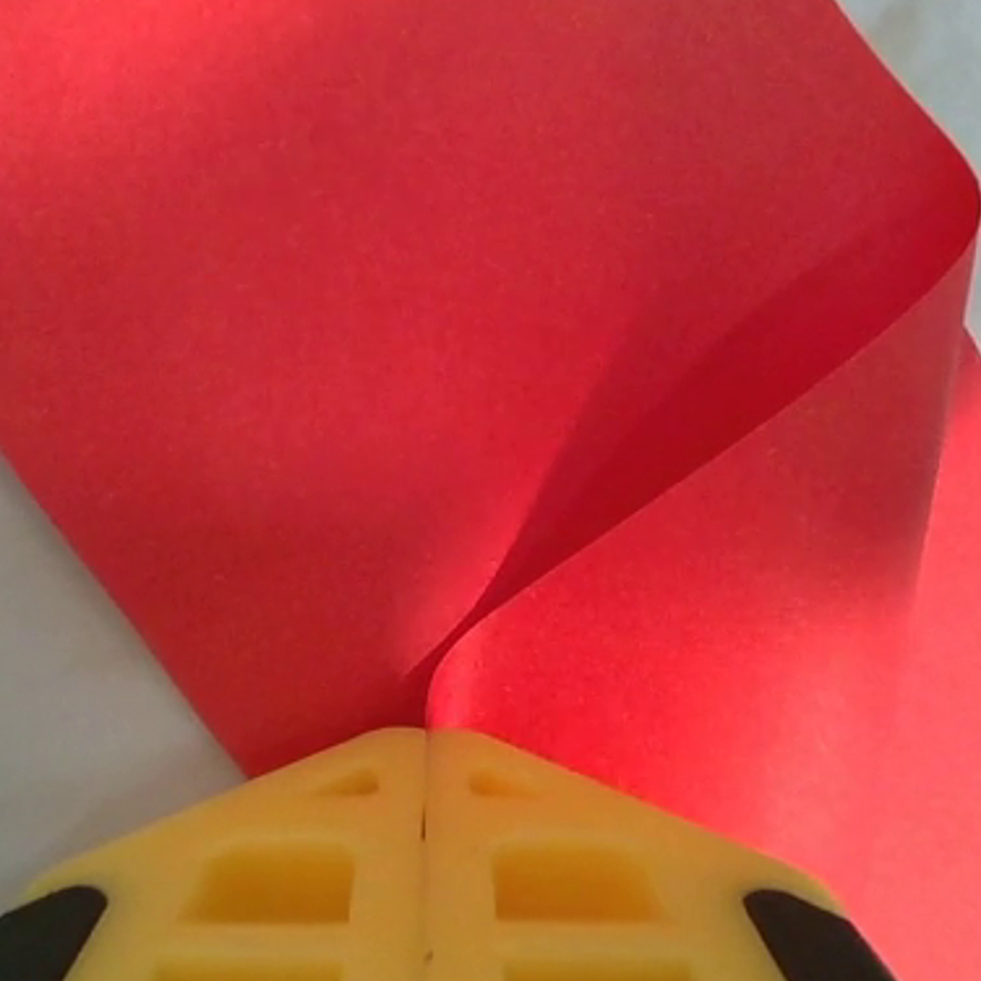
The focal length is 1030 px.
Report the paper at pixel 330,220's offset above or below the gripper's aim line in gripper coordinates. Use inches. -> Up 1.9 in
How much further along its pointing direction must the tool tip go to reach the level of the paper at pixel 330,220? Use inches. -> Approximately 0.7 in
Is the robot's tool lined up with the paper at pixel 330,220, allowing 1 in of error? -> No
